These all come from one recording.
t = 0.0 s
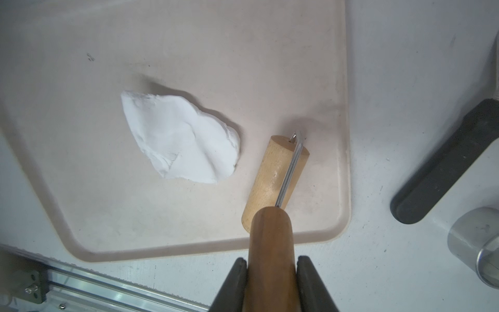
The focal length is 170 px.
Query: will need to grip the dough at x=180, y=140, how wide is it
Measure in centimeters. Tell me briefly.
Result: Something like 10.7 centimeters.
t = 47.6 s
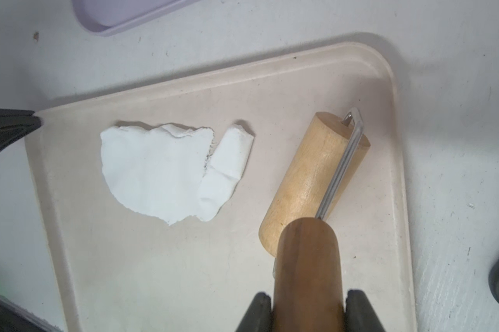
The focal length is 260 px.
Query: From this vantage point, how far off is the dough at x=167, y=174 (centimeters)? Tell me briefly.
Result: 25.1 centimeters or so.
